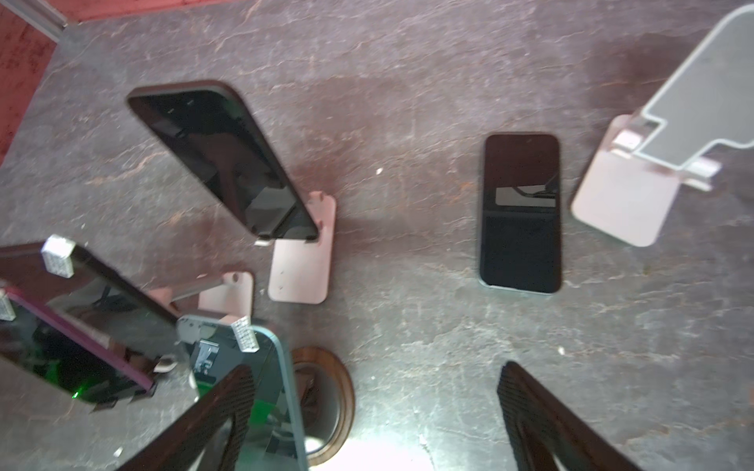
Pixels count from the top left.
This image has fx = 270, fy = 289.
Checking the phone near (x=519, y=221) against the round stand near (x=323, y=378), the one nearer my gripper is the round stand.
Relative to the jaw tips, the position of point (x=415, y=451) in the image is lower.
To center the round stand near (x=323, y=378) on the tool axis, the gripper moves 0.044 meters left and 0.142 meters down.
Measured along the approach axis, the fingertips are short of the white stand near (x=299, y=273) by 0.171 meters.
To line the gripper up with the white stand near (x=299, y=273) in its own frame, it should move 0.074 meters left and 0.079 meters down.
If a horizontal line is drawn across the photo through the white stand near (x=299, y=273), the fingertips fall below it.
